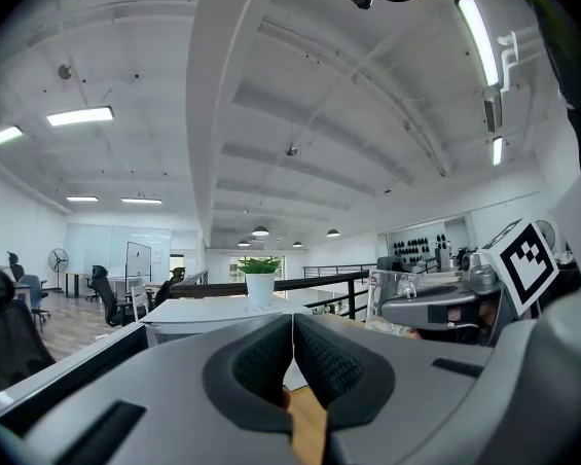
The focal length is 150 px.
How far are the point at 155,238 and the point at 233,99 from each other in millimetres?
4905

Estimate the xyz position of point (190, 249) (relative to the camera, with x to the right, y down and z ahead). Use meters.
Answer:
(-3.638, 0.592, 5.117)

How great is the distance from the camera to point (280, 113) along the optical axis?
2393 mm

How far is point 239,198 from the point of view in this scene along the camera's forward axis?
5207 mm

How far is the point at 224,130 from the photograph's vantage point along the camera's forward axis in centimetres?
273.7

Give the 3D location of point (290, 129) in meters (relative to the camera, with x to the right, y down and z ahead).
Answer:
(-0.007, -2.121, 2.881)

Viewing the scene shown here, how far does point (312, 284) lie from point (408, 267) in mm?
1202

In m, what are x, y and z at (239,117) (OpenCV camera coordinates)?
(-0.966, -2.162, 2.503)

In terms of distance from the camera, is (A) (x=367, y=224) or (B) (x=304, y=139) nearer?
(B) (x=304, y=139)

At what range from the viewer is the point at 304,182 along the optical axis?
189.00 inches

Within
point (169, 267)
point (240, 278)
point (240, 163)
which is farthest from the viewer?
point (240, 278)

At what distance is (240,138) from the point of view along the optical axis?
3.021m

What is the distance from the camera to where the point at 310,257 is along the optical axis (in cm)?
700.9

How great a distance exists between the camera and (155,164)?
3175 mm

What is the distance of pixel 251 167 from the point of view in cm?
395.5

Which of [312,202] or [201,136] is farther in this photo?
[312,202]

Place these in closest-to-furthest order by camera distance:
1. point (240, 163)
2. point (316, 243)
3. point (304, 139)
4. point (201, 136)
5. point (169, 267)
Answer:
point (201, 136), point (304, 139), point (240, 163), point (169, 267), point (316, 243)

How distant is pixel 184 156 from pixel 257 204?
2925 millimetres

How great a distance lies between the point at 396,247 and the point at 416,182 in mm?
3383

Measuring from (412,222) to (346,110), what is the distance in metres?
5.251

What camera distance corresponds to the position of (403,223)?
18.677ft

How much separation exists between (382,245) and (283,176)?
5571 millimetres

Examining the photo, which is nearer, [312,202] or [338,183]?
[338,183]
